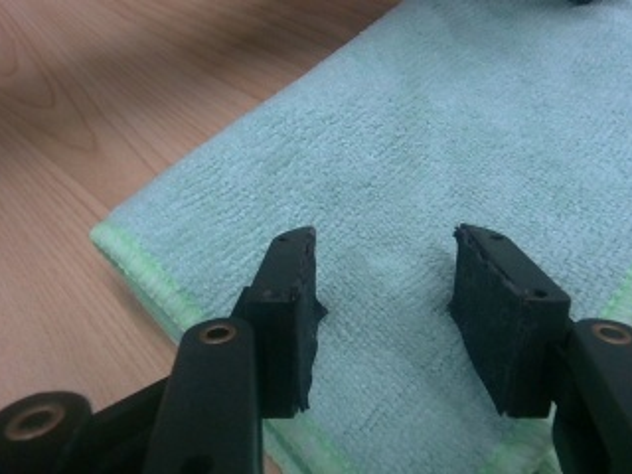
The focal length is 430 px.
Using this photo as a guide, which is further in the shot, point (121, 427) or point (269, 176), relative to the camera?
point (269, 176)

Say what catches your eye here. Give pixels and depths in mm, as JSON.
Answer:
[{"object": "pale wooden tabletop", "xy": [18, 109], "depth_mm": 189}]

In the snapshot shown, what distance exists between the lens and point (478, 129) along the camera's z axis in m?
0.129

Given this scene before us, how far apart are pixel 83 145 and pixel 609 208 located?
0.182m

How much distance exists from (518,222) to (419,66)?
8.0cm

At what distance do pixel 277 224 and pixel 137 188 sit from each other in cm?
6.6

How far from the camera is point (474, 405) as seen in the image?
0.081m

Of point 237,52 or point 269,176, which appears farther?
point 237,52

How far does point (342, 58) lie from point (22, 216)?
126 mm

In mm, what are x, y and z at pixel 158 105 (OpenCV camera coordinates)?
(-62, -52, 175)

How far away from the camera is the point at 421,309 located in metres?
0.094

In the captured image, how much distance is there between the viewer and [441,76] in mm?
149

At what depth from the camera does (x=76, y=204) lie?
153mm

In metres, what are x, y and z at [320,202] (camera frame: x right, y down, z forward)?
(0.002, -0.009, 0.117)

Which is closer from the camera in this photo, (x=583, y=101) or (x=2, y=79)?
(x=583, y=101)

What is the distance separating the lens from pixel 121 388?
0.114 m

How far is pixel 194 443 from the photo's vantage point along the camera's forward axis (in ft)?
0.161

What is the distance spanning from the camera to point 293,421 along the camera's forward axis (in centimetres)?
8.5
